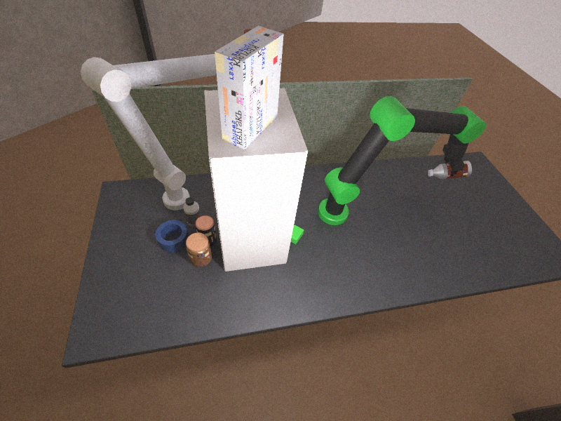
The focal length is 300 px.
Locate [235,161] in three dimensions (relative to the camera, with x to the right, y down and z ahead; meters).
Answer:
(-0.103, -0.114, 0.705)

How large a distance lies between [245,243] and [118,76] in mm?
574

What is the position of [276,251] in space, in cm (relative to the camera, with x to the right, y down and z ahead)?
(-1.3, 14.3, 106.4)

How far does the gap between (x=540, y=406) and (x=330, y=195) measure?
1.82 m

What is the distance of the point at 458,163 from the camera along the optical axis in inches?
49.33

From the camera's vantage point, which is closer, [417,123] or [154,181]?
[417,123]

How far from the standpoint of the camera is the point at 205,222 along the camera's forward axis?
1.08 metres

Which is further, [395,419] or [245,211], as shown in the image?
[395,419]

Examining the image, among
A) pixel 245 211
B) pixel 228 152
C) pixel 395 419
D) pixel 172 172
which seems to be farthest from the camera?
pixel 395 419

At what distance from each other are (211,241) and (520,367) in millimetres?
2057

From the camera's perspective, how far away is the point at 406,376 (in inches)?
70.29

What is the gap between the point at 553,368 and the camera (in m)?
1.88

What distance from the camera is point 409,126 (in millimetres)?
962

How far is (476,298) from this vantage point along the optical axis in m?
2.13

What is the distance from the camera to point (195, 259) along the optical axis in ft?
3.49

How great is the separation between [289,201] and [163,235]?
576 millimetres

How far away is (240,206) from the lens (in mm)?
837

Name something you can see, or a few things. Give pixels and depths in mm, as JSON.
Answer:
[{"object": "jar", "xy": [198, 249], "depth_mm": 1023}, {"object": "can", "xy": [207, 228], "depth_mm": 1071}, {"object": "bottle", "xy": [447, 170], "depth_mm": 1333}]
